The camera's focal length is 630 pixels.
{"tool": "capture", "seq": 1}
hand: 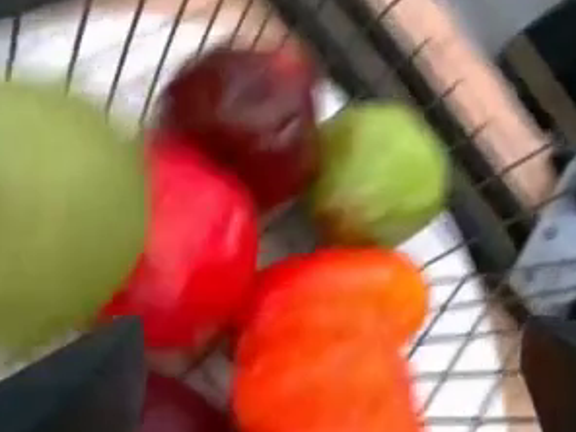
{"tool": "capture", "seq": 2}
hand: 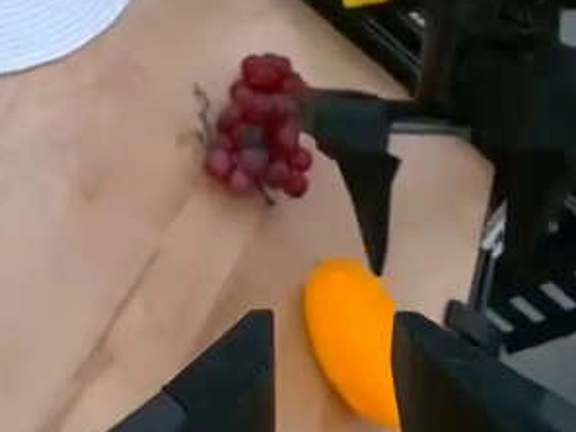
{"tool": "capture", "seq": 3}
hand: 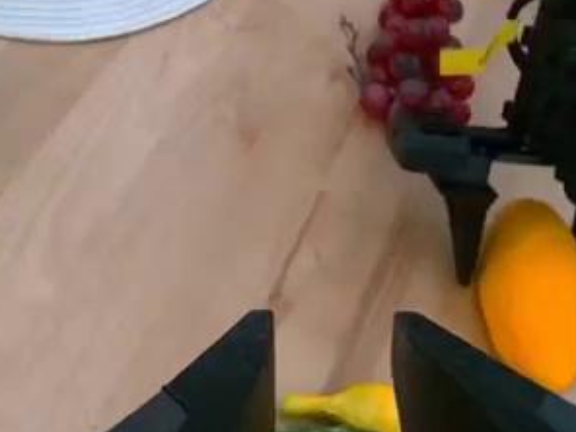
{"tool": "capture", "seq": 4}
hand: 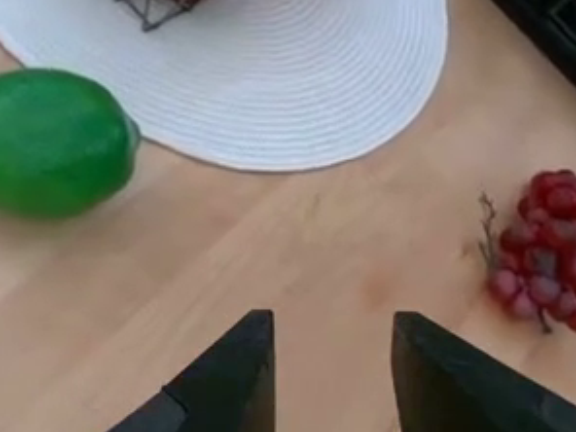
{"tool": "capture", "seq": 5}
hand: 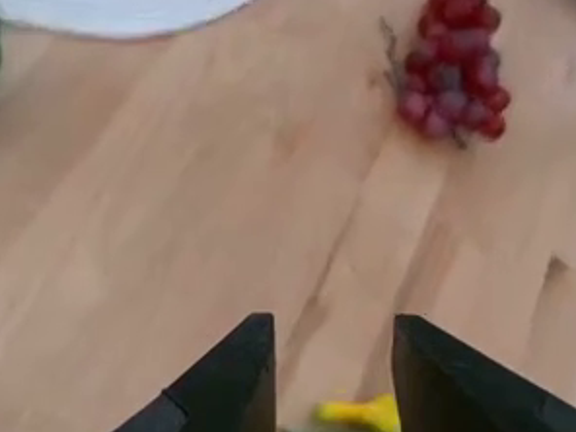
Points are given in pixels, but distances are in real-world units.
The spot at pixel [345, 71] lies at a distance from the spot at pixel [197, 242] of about 0.156 meters.
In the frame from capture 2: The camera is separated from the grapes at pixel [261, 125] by 0.419 meters.
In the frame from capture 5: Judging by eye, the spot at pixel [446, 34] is 0.397 meters from the camera.
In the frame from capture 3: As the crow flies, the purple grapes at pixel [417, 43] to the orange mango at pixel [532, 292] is 0.163 meters.
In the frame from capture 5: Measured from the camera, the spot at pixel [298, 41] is 0.398 meters away.
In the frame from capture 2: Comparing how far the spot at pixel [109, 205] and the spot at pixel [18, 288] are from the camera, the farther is the spot at pixel [109, 205].
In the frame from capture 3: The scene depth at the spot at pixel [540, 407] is 0.070 meters.
